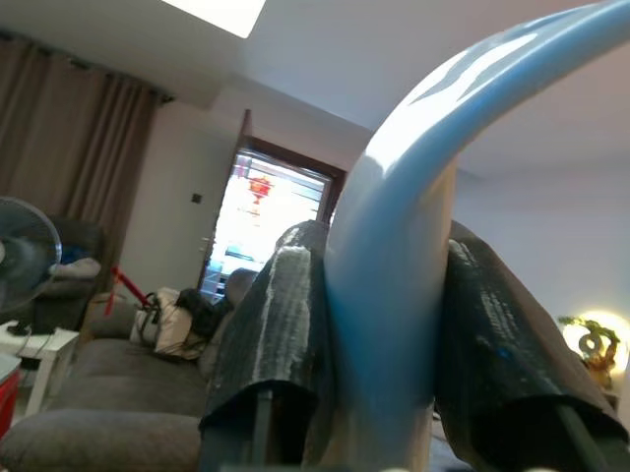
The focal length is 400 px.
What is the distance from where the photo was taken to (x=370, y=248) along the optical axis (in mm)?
63

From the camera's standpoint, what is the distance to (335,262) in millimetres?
68

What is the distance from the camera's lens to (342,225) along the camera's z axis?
68mm

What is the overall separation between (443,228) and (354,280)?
0.66 inches

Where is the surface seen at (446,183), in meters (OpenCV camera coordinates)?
(0.021, -0.007, 0.064)

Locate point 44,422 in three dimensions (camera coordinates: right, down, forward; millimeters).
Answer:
(-622, 444, 917)

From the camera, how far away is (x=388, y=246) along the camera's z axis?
0.063 m

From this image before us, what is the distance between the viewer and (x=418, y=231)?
6.2 centimetres

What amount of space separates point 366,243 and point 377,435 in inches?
1.47

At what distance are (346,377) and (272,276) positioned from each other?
0.022m

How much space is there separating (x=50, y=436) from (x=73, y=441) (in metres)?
0.054

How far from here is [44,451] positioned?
84.3 centimetres

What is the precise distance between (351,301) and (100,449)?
104.2 centimetres

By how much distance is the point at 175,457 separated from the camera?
914 mm

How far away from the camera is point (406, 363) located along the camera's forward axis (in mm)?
68

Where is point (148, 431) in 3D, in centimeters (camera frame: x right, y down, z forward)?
(-40.0, 48.3, 95.1)

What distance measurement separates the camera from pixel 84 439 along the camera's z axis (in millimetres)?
879
